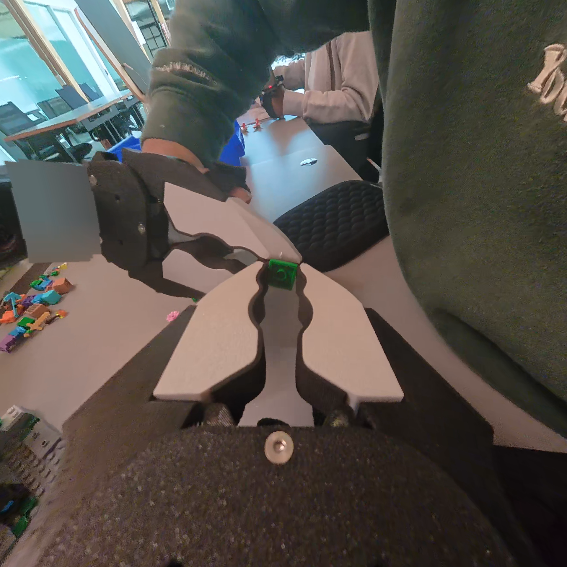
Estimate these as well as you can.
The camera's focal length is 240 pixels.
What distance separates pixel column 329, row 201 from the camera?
0.334 meters
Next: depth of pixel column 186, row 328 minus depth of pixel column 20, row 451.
-0.115 meters
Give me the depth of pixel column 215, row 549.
0.037 meters
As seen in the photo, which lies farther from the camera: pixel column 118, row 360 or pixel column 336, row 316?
pixel column 118, row 360
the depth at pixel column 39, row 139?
2.544 meters
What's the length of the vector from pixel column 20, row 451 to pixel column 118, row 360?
0.091 meters
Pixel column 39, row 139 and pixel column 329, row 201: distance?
3.749 meters
